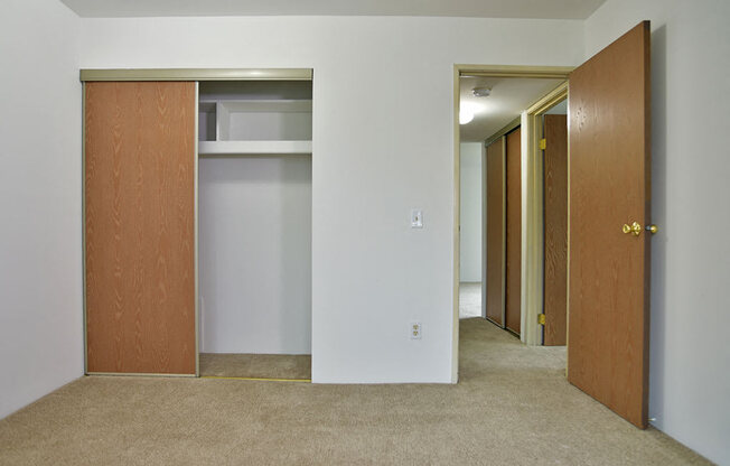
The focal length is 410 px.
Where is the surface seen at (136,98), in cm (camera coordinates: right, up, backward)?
(-143, 84, -254)

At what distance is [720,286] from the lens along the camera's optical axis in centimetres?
161

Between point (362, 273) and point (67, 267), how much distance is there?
5.78 feet

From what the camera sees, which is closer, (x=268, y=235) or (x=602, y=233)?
(x=602, y=233)

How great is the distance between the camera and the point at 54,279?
2.33 meters

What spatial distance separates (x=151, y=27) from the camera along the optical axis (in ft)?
8.25

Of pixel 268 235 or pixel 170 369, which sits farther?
pixel 268 235

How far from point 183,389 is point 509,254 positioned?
3077mm

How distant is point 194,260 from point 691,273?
2.60m

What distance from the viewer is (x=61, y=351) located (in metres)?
2.38

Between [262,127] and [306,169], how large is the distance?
468 millimetres

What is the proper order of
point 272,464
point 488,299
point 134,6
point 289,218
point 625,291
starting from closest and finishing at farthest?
1. point 272,464
2. point 625,291
3. point 134,6
4. point 289,218
5. point 488,299

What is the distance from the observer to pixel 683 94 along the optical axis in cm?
179

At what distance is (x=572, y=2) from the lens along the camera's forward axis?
91.2 inches

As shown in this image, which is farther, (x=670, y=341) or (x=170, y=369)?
(x=170, y=369)

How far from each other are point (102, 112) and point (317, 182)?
4.65 feet

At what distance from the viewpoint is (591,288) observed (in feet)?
7.42

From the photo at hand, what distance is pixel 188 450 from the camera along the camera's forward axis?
171 cm

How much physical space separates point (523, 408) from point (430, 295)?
78 cm

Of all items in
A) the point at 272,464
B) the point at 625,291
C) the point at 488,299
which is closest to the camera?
the point at 272,464

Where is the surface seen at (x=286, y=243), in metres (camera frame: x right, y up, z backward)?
(-0.59, -0.08, -3.05)

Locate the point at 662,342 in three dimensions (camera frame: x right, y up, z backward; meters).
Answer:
(1.39, -0.51, -1.90)

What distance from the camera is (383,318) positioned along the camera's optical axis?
98.3 inches
